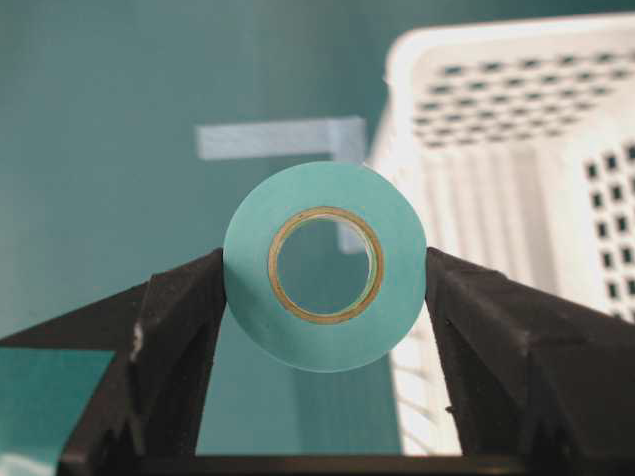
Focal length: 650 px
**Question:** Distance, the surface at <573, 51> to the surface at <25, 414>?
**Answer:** 23.8 cm

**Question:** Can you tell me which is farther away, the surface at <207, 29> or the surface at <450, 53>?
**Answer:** the surface at <207, 29>

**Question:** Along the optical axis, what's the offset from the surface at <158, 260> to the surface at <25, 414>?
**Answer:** -25.1 cm

